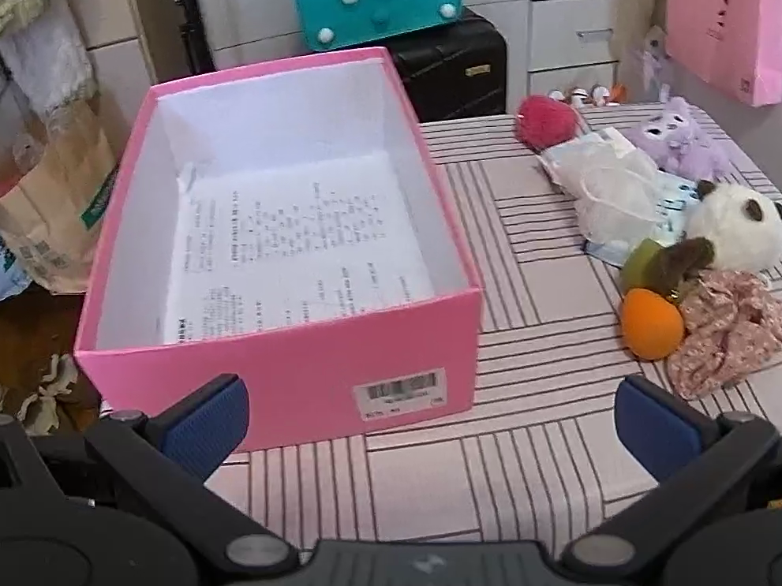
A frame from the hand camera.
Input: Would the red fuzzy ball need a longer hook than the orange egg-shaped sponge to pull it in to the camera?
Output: Yes.
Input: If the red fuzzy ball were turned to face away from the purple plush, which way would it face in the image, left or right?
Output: Left.
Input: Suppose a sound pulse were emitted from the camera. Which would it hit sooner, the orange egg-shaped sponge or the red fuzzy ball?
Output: The orange egg-shaped sponge.
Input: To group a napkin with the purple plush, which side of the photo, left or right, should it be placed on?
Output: Right.
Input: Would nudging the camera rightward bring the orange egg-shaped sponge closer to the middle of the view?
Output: Yes.
